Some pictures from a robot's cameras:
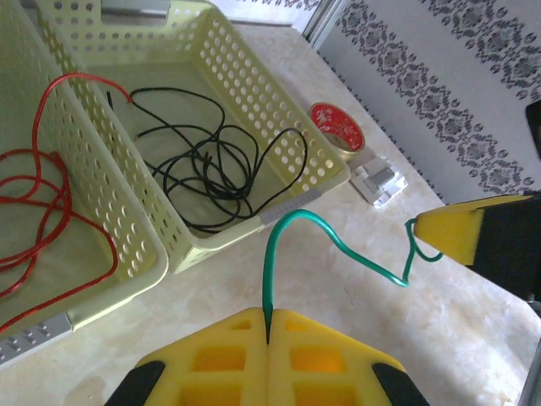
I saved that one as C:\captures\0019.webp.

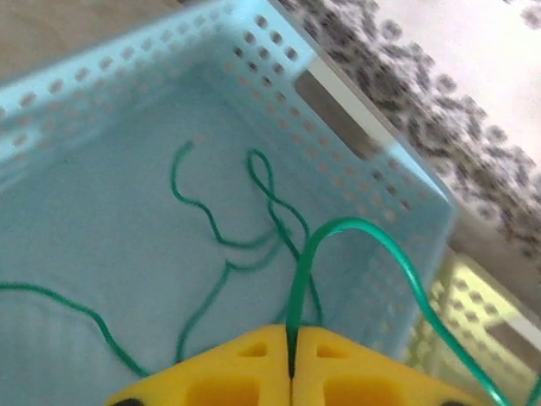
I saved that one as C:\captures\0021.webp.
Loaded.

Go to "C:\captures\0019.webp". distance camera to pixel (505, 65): 52.7 cm.
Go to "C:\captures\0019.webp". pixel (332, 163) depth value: 37.3 cm.
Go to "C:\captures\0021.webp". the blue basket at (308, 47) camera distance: 30.7 cm.
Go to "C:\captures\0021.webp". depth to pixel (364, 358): 7.8 cm.
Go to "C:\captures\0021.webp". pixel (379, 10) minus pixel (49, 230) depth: 8.7 cm.
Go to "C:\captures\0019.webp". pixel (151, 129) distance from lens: 36.4 cm.
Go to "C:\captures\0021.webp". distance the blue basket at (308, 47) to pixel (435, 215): 14.2 cm.
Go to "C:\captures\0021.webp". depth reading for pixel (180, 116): 32.6 cm.
